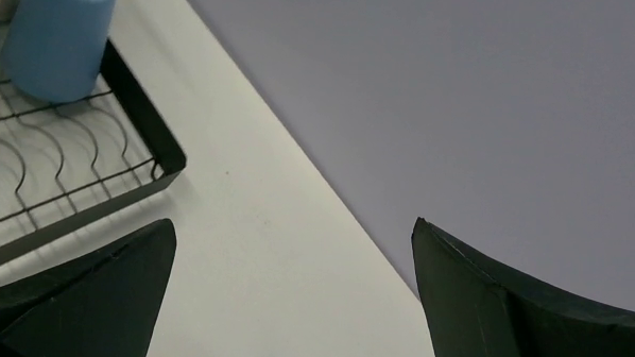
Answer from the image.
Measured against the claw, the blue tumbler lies left.
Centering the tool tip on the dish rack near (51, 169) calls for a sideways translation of 24.1 cm left.
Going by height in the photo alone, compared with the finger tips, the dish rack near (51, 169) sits higher.
